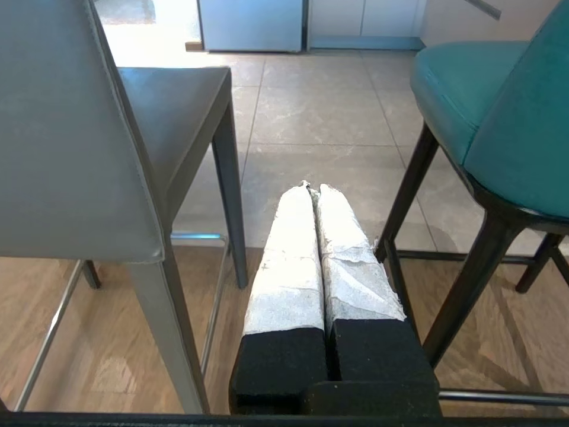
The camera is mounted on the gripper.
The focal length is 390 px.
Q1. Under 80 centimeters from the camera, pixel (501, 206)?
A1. yes

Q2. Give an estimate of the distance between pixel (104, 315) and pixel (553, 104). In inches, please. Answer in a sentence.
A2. The distance of pixel (104, 315) from pixel (553, 104) is about 38.4 inches.

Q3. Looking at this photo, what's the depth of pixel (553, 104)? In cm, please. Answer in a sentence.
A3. The camera sees pixel (553, 104) at a depth of 34.3 centimeters.

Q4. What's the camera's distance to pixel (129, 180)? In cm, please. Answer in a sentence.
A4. Pixel (129, 180) is at a depth of 30.3 centimeters.

